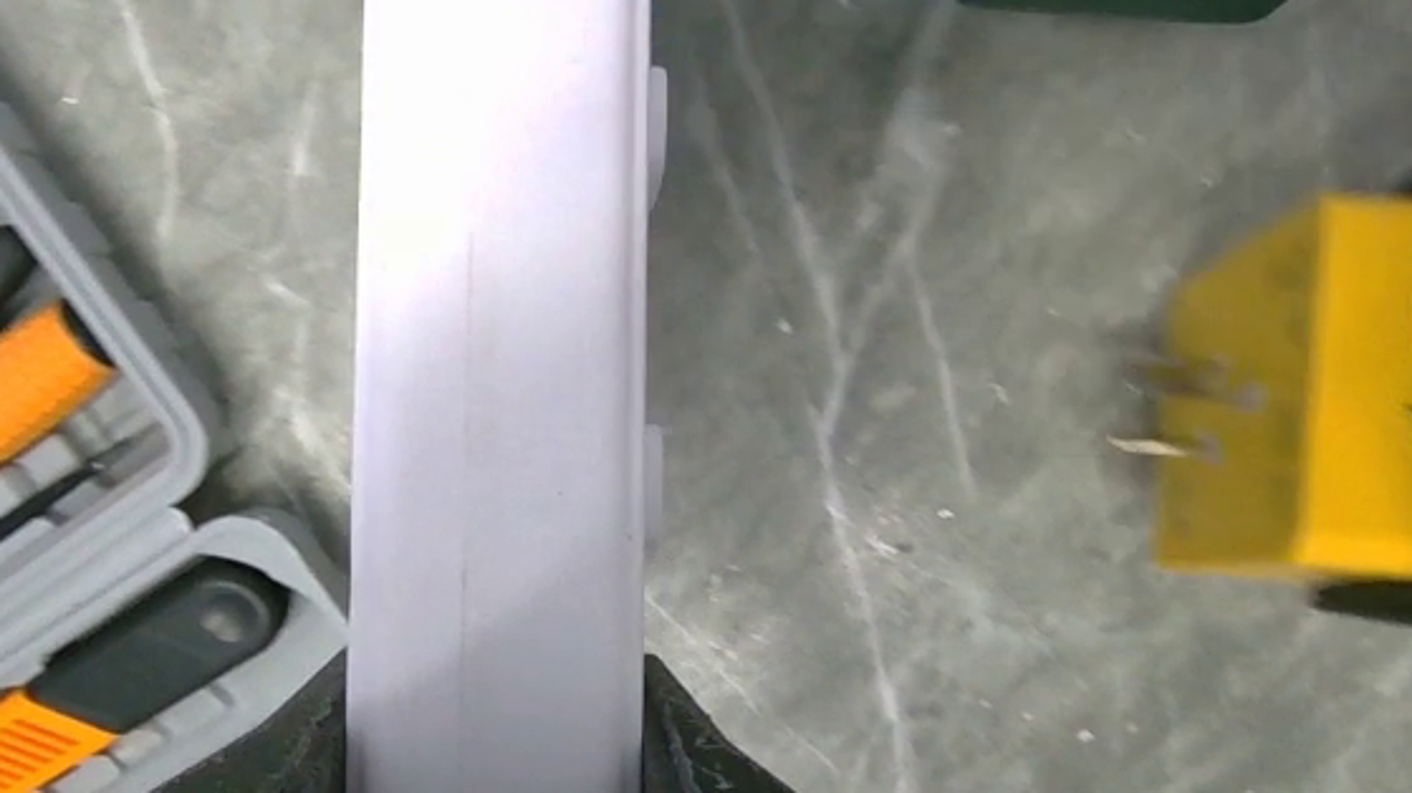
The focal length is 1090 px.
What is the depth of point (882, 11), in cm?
22.1
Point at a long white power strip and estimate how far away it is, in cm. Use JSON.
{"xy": [511, 99], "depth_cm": 11.0}
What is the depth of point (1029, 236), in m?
0.231
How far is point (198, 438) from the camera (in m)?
0.241
